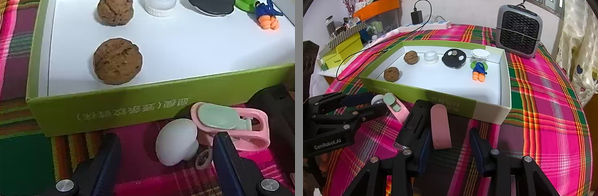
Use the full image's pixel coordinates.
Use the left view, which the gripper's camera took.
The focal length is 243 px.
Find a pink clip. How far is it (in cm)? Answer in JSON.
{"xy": [230, 122], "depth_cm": 12.1}
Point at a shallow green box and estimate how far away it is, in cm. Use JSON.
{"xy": [127, 112], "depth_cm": 12.1}
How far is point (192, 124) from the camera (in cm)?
11.7
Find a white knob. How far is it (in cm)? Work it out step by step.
Pixel: (176, 142)
Edge pixels: (175, 119), (178, 163)
Size in pixels = sqrt((178 - 175)^2 + (163 - 119)^2) = 44 px
Physical size: about 2.1 cm
Distance from the camera = focal length * physical size / size in pixels = 243 * 2.1 / 44 = 11.6 cm
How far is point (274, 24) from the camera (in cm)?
21.4
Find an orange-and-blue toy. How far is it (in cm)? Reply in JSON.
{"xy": [269, 14], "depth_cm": 21.1}
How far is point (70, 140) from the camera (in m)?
0.125
